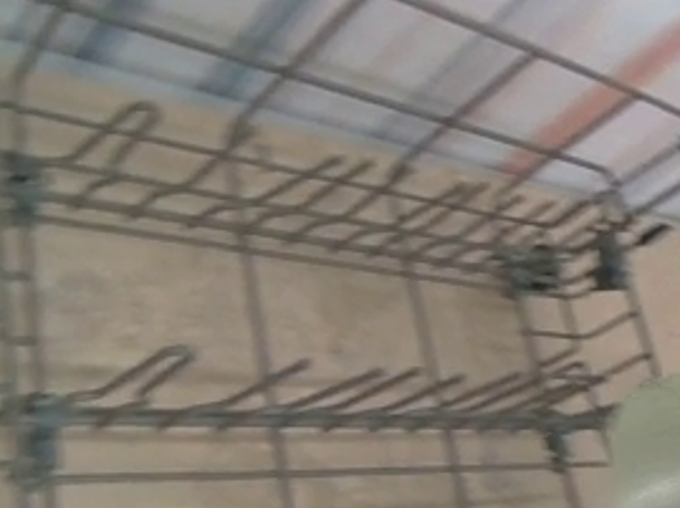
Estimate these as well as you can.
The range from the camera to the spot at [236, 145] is 0.584 metres.
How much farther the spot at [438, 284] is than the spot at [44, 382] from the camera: 0.192 metres.
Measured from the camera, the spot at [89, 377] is 0.461 metres away.
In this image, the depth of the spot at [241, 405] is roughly 0.500 metres.
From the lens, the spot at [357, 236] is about 0.604 metres away.
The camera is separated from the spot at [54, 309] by 0.468 metres.
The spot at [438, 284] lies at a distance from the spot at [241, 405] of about 0.185 metres.
